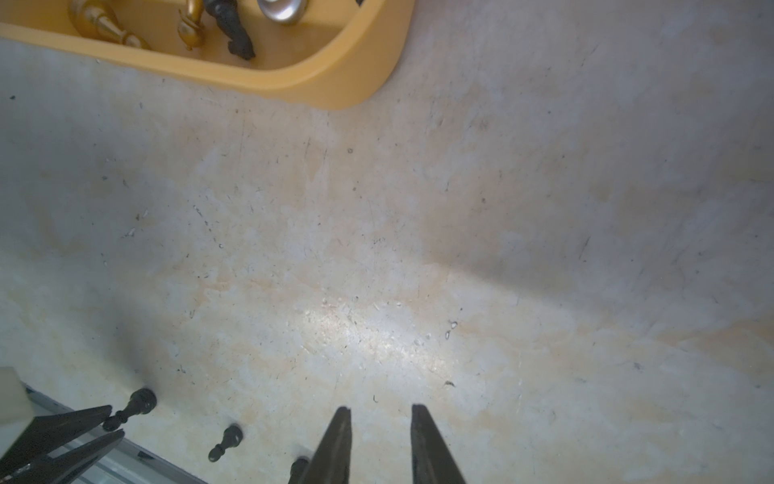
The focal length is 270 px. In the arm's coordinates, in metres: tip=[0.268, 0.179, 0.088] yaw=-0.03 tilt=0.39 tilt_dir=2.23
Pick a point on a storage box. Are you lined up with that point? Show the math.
Storage box: pixel (335, 79)
Spot straight below the gripper: (415, 319)
Gap right in the picture ≈ -0.025 m
Gap up in the picture ≈ 0.109 m
Picture right, in the arm's axes = (cos(yaw), sin(yaw)) = (cos(-0.03), sin(-0.03)) = (1.000, -0.030)
Picture up, in the arm's axes = (-sin(yaw), cos(yaw)) = (0.030, 1.000)
Move = gap right × picture right + gap up × picture up = -0.025 × (1.000, -0.030) + 0.109 × (0.030, 1.000) = (-0.022, 0.110) m
New position = tip + move = (0.268, 0.179) + (-0.022, 0.110) = (0.246, 0.289) m
Length of the move = √((-0.022)² + 0.110²) = 0.112 m
Lined up (within 0.02 m)? 0.112 ≥ 0.02, so no
